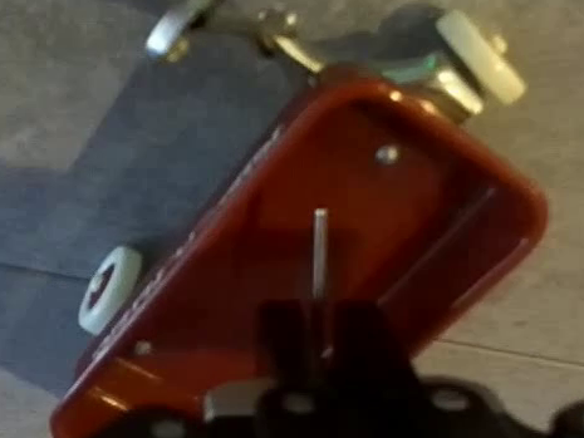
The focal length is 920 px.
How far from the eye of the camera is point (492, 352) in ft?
0.771

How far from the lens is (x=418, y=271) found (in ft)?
0.582

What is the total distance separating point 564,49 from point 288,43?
55mm

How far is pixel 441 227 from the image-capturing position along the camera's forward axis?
0.174 metres

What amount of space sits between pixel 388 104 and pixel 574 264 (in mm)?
92

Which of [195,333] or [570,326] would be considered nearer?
[195,333]

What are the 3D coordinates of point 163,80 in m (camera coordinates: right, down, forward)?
(-0.027, -0.029, 0.192)

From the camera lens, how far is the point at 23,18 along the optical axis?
183 mm

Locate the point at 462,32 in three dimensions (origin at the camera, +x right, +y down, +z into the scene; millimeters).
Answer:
(30, -34, 177)

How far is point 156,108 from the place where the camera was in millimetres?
195

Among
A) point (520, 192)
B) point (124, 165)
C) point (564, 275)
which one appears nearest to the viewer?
point (520, 192)

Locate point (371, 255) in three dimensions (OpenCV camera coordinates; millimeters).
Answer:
(14, 7, 175)

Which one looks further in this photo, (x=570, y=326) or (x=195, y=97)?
(x=570, y=326)

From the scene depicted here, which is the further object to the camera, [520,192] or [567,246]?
[567,246]

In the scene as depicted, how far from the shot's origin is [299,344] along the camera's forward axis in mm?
150

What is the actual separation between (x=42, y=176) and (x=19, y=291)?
0.107ft

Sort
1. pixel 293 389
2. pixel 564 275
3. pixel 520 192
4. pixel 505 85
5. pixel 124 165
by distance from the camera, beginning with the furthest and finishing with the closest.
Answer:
pixel 564 275 → pixel 124 165 → pixel 505 85 → pixel 520 192 → pixel 293 389

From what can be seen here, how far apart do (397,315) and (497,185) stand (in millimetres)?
33

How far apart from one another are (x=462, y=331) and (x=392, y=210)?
0.232 ft

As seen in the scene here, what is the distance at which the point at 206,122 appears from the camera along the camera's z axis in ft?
0.648

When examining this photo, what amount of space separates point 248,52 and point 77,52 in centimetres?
3.5

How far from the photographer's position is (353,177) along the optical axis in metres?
0.165

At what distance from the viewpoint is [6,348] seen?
0.734 ft
